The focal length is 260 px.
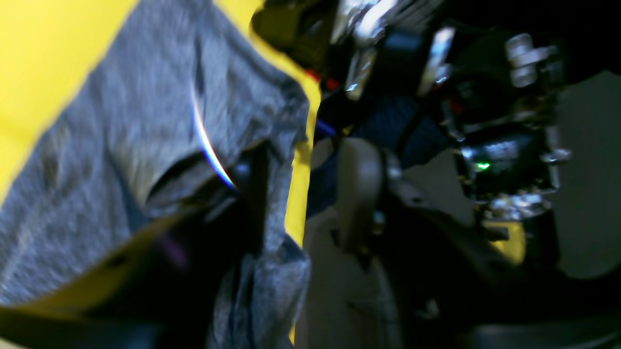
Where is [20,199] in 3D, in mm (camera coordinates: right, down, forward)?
(-149, 11, 131)

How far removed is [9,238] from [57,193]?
27mm

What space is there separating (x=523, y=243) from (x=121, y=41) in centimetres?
34.5

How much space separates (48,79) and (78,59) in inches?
1.09

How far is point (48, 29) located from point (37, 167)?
0.106m

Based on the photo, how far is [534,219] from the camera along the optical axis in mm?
202

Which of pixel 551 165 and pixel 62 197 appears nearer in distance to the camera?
pixel 62 197

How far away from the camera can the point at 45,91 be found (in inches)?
6.27

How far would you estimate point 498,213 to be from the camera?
0.208 meters

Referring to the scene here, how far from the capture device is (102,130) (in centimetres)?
16.1

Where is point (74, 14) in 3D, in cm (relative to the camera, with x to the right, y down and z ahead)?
(-17.7, -12.0, 19.0)

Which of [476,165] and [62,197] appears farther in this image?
[476,165]

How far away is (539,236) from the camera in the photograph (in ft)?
0.668

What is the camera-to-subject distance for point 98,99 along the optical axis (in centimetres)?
16.7

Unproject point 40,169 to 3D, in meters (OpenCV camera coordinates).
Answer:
(-0.146, -0.004, 0.137)

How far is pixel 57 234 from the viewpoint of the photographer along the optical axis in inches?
5.12

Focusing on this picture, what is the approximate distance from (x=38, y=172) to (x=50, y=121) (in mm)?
34

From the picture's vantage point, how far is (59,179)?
137mm

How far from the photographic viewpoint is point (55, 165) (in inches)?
5.46
